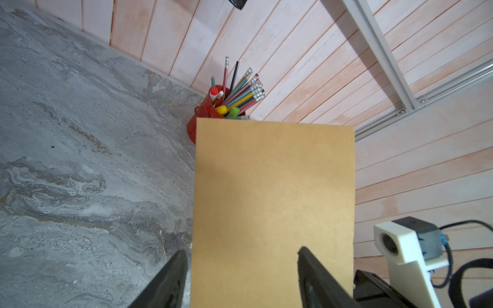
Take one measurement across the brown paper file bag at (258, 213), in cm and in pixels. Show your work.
True span: about 16.4 cm
Edges: (193, 212), (353, 216)
Apparent span = sqrt((353 - 193)^2 + (216 - 212)^2) = 160 px
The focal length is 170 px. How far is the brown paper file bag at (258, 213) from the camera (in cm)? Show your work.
Distance from the camera = focal length * true span / apparent span = 170 * 16.4 / 160 = 17.4 cm
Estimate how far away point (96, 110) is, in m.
0.312
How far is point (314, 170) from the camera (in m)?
0.179
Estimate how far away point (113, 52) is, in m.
0.380
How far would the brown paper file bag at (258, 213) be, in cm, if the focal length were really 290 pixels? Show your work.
Distance from the camera = focal length * true span / apparent span = 290 * 16.4 / 160 = 29.7 cm
